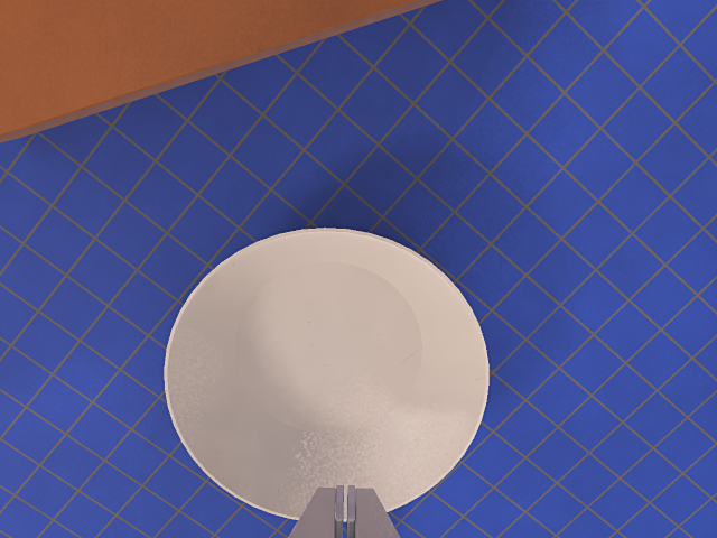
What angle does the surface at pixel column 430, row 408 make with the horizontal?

Roughly 51°.

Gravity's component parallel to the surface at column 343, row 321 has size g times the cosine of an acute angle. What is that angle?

Roughly 90°.

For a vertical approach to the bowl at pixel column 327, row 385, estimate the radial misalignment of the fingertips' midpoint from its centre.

Roughly 0.8 centimeters.

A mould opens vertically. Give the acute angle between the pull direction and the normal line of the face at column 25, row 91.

Roughly 0°.

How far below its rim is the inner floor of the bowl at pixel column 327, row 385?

Roughly 2.7 centimeters.

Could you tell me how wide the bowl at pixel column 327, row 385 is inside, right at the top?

Roughly 10.2 centimeters.

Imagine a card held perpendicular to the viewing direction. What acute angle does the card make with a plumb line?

Roughly 73°.

